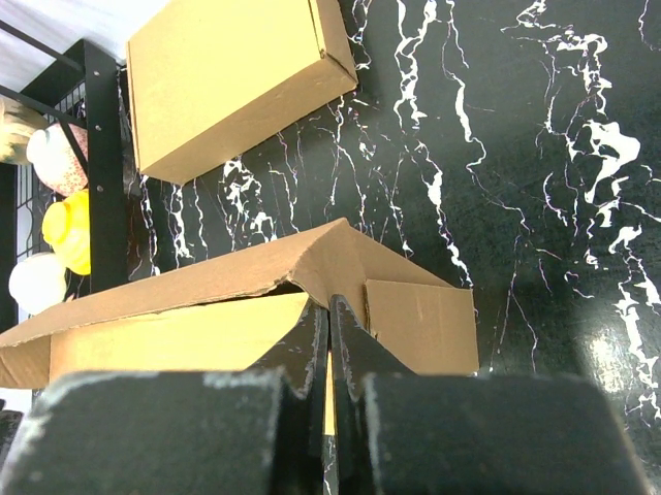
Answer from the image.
Input: which one closer to camera, point (60,309) or point (175,177)? Reply in plain English.
Output: Point (60,309) sits closer.
Input: distance camera point (5,246)
Reply in plain English.
Output: Depth: 65.3 centimeters.
Input: I'd like the distance from the camera to point (414,296). Reply in plain English.
Output: Roughly 21.0 centimeters from the viewpoint.
Input: Find the real distance, not the image one, between point (562,474) and point (175,177). Reply in plain English.
Output: Approximately 51.2 centimeters.
Input: Need depth of point (562,474) from the camera. Reply in plain English.
Output: It's about 2.9 centimeters away.
Input: checking depth order, point (117,227) or point (574,327) nearer the camera? Reply in plain English.
Output: Point (574,327), by the look of it.
